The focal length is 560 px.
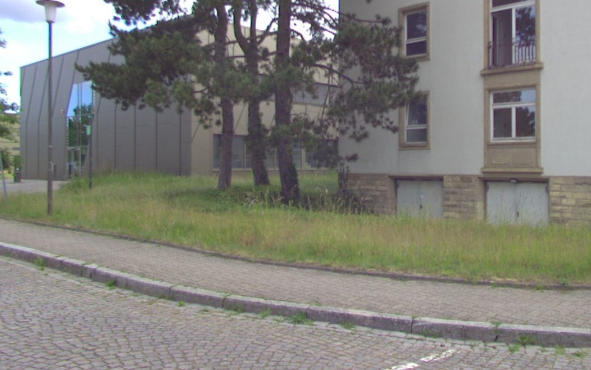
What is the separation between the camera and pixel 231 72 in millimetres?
15869

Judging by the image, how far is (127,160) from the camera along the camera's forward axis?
39.3m

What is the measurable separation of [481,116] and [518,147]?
1819 mm

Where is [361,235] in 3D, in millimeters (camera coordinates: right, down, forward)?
(1048, 764, 8710)

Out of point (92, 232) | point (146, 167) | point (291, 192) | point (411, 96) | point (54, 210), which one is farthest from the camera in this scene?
point (146, 167)

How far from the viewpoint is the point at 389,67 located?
61.7 feet

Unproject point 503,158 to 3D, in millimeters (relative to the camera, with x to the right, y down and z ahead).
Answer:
(7415, -901, 19229)

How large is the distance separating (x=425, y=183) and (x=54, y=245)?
14.9 meters

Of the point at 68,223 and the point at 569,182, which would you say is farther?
the point at 569,182

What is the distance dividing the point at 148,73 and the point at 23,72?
4118 centimetres

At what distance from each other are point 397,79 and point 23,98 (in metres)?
43.5

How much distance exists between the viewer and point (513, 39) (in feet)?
62.2

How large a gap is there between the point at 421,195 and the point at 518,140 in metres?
4.73

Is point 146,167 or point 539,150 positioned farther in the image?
point 146,167

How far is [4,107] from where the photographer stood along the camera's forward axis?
25105 mm

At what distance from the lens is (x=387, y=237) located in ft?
27.9

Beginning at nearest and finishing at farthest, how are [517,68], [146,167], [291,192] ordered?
[517,68] < [291,192] < [146,167]

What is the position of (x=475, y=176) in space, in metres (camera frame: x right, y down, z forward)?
(6.67, -0.29, 20.08)

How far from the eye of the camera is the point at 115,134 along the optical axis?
4074 cm

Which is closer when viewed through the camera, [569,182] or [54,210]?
[54,210]

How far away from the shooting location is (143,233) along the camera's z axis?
36.9 ft

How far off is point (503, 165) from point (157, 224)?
40.9 feet

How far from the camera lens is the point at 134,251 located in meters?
9.85
